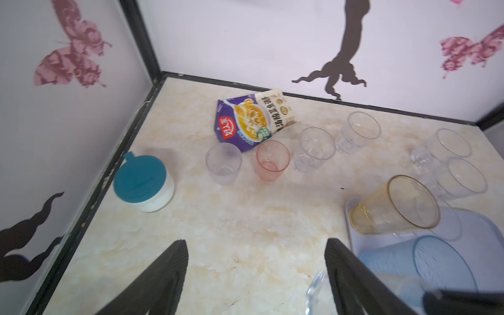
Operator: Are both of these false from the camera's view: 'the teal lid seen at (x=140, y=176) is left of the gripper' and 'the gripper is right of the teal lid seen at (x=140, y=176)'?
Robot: No
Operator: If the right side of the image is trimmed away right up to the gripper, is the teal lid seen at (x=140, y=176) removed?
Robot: No
